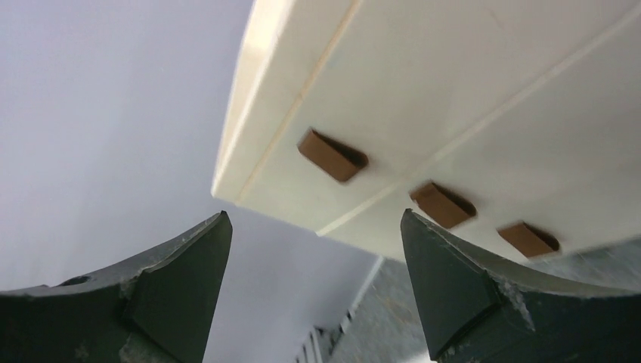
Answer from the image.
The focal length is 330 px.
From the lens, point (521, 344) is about 2.5 in away.
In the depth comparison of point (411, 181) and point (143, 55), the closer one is point (411, 181).
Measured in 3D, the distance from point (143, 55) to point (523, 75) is 16.7 in.
